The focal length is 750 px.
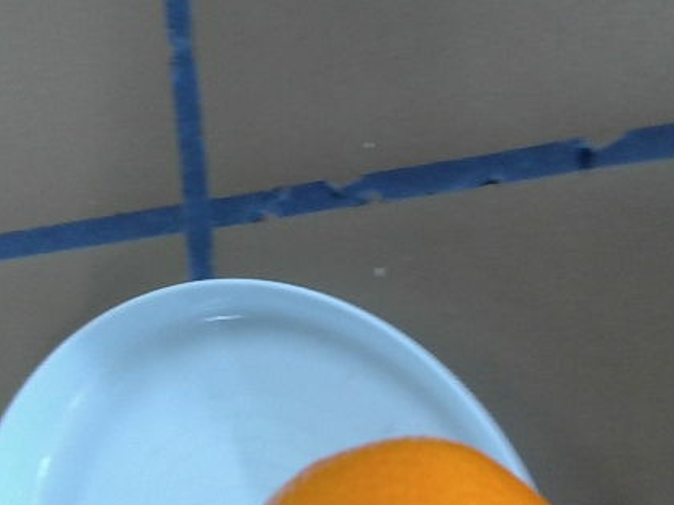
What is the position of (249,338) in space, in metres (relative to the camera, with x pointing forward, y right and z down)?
(0.232, -0.027, 0.026)

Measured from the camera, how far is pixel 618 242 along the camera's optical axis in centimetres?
20.9

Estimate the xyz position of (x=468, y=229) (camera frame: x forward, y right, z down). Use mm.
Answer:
(222, 39, -7)

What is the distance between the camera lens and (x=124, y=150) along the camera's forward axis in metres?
0.26

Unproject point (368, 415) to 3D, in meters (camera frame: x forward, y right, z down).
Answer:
(0.222, 0.009, 0.048)

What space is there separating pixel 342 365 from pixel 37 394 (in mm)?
96

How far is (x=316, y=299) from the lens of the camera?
21.9 cm

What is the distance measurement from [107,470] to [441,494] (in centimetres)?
14.8

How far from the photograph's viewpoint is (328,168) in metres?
0.24

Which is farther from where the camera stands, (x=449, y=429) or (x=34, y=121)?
(x=34, y=121)

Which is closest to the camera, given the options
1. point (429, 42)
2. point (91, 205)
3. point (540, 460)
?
point (540, 460)

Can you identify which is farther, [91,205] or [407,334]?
[91,205]

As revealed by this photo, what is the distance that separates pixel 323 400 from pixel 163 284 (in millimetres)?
69

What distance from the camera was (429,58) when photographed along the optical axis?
23.0 centimetres

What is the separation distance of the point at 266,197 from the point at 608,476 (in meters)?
0.13

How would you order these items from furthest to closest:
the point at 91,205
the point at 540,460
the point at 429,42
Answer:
the point at 91,205 → the point at 429,42 → the point at 540,460

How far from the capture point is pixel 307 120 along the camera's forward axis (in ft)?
0.79

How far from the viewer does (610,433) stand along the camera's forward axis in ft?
0.67

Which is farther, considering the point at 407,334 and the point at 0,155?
the point at 0,155

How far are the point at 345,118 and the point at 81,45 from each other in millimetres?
108

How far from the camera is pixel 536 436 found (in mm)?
209

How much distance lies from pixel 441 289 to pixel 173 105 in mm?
113

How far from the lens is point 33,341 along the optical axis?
26.8cm
